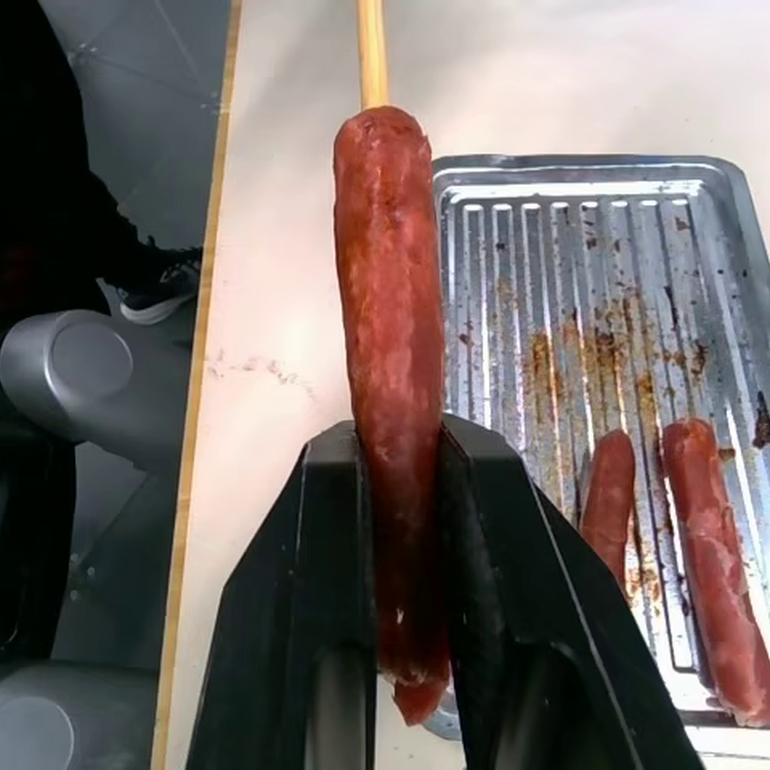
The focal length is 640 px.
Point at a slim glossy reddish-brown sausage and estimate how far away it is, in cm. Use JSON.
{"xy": [390, 385], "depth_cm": 8.7}
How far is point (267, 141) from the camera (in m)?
0.324
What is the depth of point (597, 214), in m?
0.270
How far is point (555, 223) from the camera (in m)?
0.270
